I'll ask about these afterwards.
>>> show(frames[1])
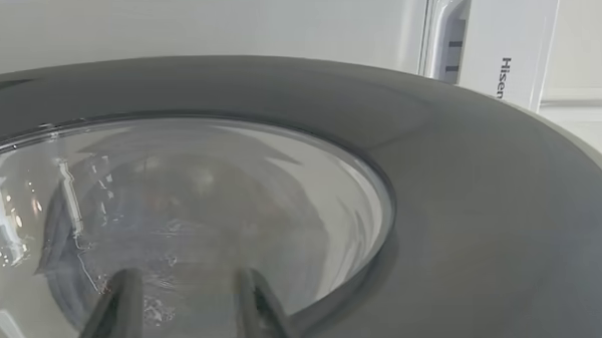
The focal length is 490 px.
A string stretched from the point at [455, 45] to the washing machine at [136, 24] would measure 27.5 centimetres.
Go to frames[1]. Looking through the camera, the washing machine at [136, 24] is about 42.2 centimetres away.
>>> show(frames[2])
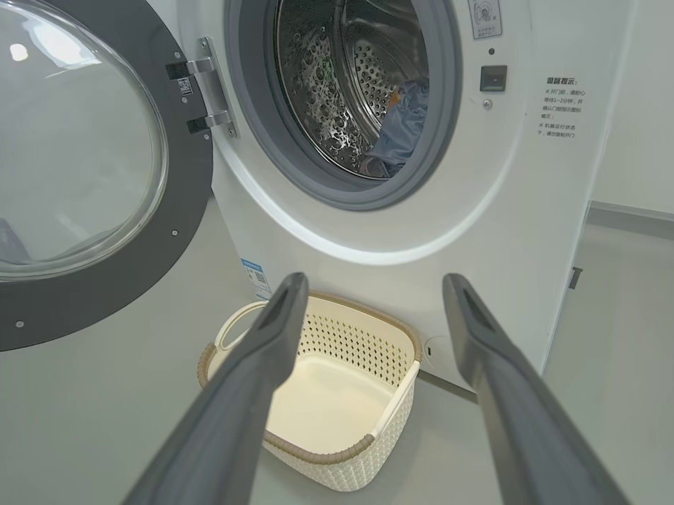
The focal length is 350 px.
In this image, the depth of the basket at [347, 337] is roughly 54.2 centimetres.
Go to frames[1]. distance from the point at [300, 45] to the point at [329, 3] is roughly 4.0 centimetres
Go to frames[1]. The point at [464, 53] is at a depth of 48.1 centimetres.
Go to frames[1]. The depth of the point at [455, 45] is 47.7 centimetres.
